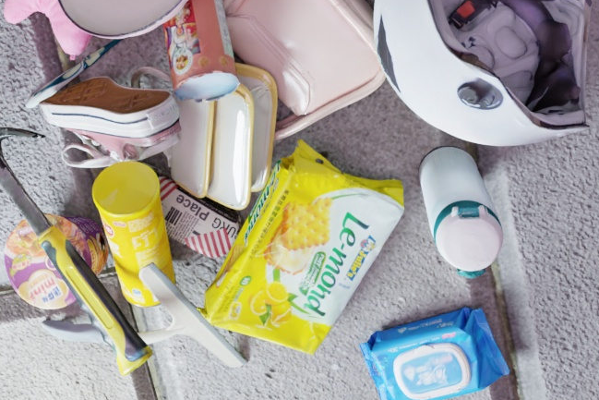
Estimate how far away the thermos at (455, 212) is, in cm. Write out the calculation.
Edges: (433, 149), (481, 274)
Real size parallel to the image plane: about 13.8 cm
Apparent size = sqrt((481 - 433)^2 + (274 - 149)^2) = 134 px
Focal length: about 850 px
Distance = focal length * real size / apparent size = 850 * 13.8 / 134 = 87.5 cm
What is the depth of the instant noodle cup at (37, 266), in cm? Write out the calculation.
Edges: (4, 262), (107, 262)
Real size parallel to the image plane: about 12.5 cm
Apparent size = 107 - 4 = 103 px
Distance = focal length * real size / apparent size = 850 * 12.5 / 103 = 103.2 cm
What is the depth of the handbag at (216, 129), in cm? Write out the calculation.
Edges: (236, 63), (236, 210)
Real size parallel to the image plane: about 16.8 cm
Apparent size = 210 - 63 = 147 px
Distance = focal length * real size / apparent size = 850 * 16.8 / 147 = 97.1 cm
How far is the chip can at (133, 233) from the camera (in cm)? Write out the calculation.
Edges: (121, 162), (146, 307)
Real size parallel to the image plane: about 16.8 cm
Apparent size = sqrt((146 - 121)^2 + (307 - 162)^2) = 147 px
Distance = focal length * real size / apparent size = 850 * 16.8 / 147 = 97.1 cm
